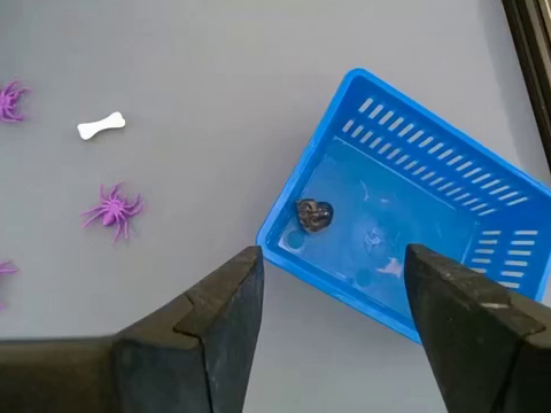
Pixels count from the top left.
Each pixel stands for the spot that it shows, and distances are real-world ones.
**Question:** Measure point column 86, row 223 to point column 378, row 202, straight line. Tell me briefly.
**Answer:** approx 6.9 inches

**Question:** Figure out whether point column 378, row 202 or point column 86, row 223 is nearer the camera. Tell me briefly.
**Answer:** Going with point column 86, row 223.

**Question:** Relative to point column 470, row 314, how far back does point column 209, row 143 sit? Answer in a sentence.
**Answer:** Point column 209, row 143 is farther by 6.4 inches.

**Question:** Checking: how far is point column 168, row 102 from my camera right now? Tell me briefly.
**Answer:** 9.2 inches or so.

